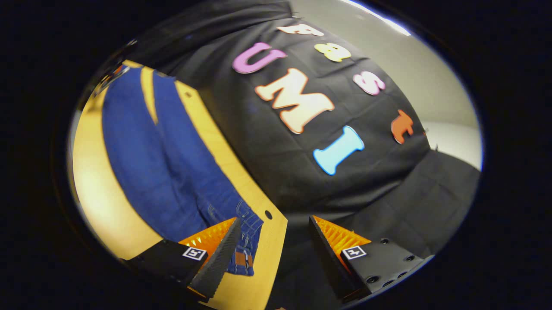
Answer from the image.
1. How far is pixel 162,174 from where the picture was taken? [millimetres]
~247 millimetres
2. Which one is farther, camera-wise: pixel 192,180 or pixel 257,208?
pixel 257,208
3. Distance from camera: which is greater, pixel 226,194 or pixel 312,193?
pixel 312,193
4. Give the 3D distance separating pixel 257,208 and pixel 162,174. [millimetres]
~421 millimetres
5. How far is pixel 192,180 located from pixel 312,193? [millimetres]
~581 millimetres
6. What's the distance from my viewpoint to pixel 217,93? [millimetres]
~642 millimetres
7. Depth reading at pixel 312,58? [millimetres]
~555 millimetres
